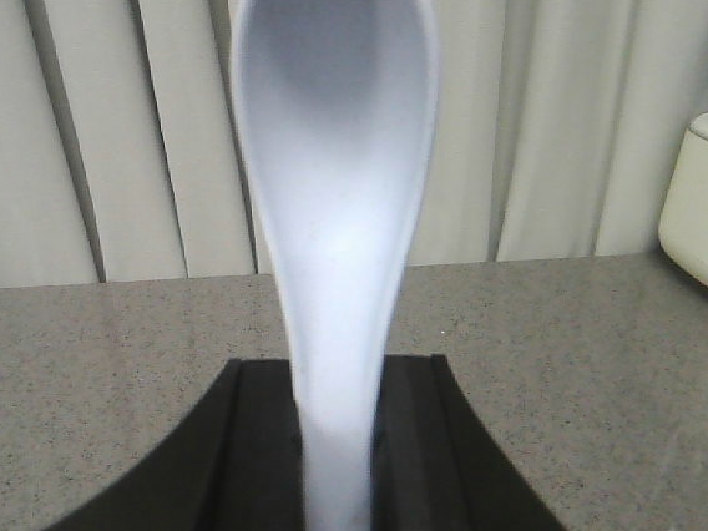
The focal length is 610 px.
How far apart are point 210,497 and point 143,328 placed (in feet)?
1.976

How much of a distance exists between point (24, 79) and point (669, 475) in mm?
676

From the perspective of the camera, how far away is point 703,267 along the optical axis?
664 mm

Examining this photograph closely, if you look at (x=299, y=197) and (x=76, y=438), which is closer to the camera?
(x=299, y=197)

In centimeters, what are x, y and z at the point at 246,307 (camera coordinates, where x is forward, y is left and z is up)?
(67.5, 11.9, -4.6)

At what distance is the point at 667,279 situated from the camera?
72.3cm

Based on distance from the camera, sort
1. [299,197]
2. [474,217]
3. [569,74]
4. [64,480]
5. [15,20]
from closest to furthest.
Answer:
[299,197], [64,480], [15,20], [569,74], [474,217]

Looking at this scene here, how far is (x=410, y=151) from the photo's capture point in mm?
110

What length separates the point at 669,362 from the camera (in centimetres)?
59.1

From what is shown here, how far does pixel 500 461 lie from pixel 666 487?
0.451m

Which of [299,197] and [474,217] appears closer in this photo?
[299,197]

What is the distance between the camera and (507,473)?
0.084m

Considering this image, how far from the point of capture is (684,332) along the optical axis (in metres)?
0.634

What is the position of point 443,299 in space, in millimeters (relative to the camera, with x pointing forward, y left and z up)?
(689, -99, -38)

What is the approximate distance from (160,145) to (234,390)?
1.960 ft

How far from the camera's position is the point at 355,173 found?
0.113 meters

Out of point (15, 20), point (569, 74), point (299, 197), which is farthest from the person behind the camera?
point (569, 74)

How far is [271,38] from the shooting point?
106mm

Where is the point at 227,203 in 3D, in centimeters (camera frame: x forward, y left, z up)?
(68.7, 14.2, 6.9)

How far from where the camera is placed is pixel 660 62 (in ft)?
2.195

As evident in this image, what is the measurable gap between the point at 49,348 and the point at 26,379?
0.048 metres

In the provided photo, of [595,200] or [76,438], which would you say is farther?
[595,200]

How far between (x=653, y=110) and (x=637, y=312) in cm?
22.5
